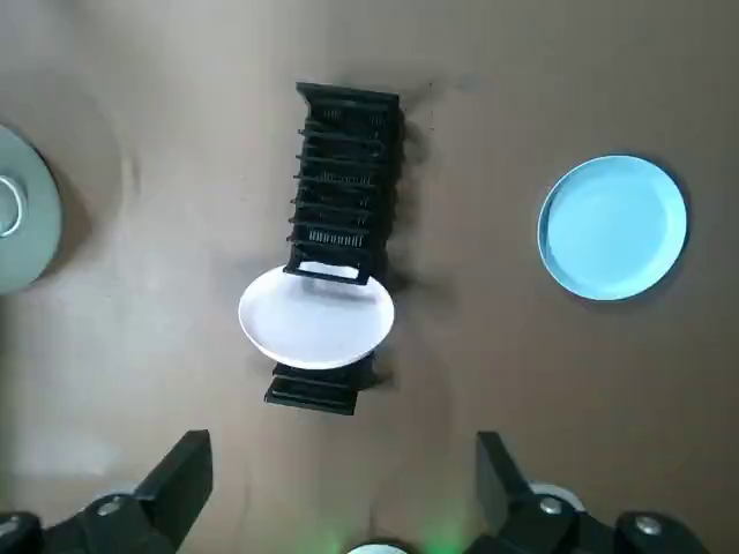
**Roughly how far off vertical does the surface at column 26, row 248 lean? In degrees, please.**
2

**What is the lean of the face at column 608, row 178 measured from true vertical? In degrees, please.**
86

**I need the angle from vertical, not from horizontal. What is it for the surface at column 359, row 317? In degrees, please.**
24

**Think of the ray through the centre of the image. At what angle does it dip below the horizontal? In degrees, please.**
79

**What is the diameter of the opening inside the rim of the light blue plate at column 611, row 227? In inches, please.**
7

